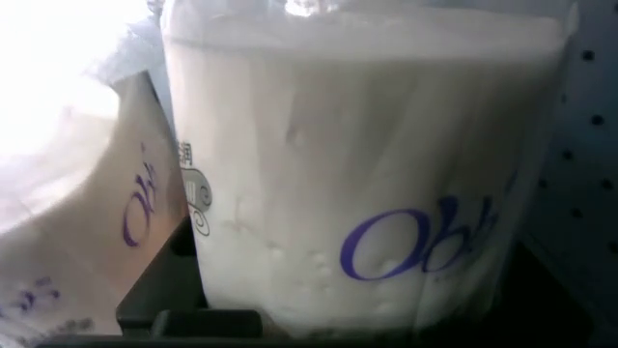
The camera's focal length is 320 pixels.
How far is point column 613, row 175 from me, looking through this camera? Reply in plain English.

Point column 613, row 175 has a depth from the camera of 18 cm.

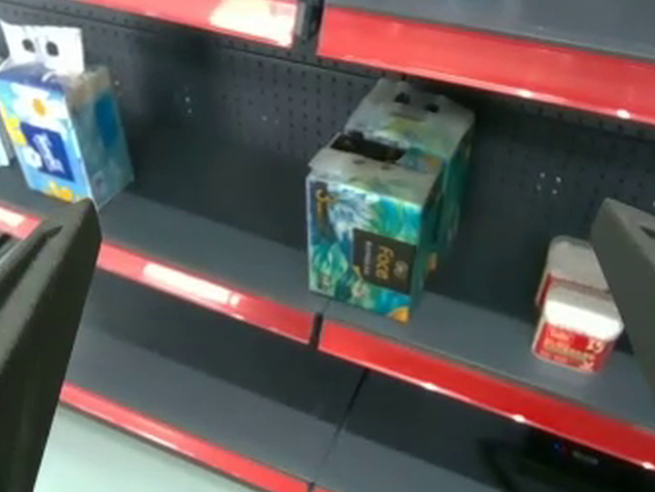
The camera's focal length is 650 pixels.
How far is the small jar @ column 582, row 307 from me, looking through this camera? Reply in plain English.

The small jar @ column 582, row 307 has a depth from the camera of 72 cm.

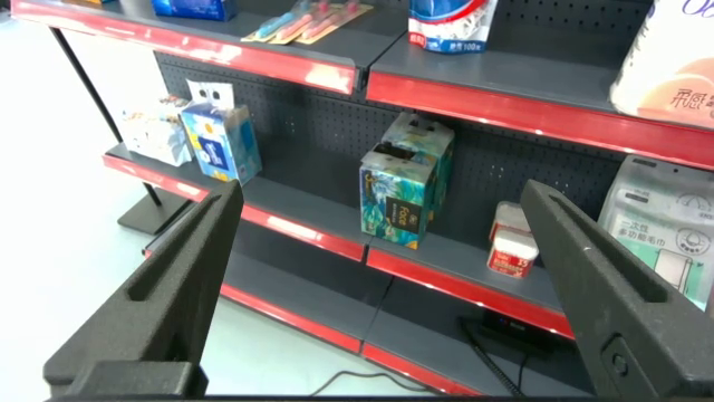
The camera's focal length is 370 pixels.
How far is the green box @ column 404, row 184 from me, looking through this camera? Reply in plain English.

The green box @ column 404, row 184 has a depth from the camera of 68 cm.

